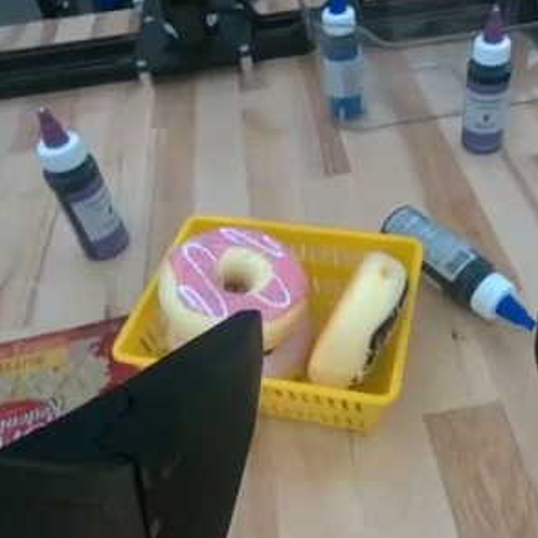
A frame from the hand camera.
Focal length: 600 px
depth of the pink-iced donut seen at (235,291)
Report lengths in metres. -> 0.346 m
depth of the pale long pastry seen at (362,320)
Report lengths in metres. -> 0.298 m
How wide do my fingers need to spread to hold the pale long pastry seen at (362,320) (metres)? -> 0.030 m
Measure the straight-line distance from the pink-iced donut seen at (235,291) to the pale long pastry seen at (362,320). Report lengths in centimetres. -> 8.8 cm
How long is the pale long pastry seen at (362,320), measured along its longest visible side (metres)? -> 0.074 m
